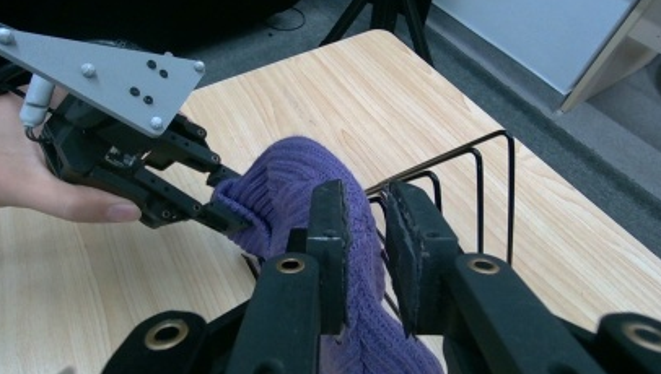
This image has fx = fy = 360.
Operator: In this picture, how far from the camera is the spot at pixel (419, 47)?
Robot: 1.362 m from the camera.
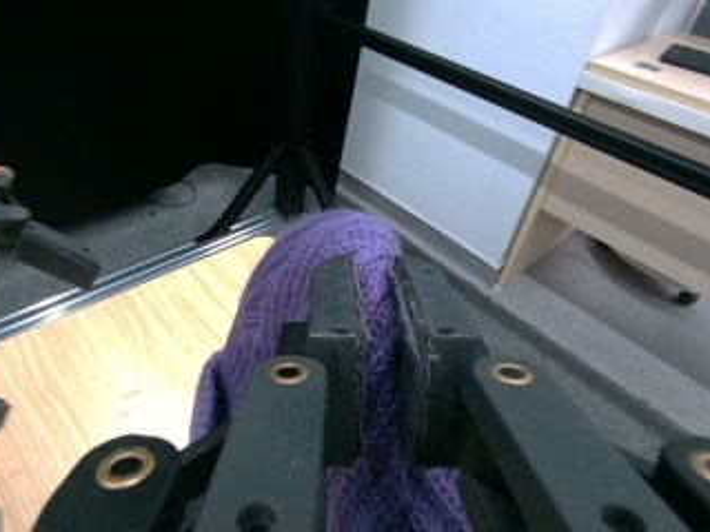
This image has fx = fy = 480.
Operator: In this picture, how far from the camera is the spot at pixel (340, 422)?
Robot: 0.079 m from the camera.
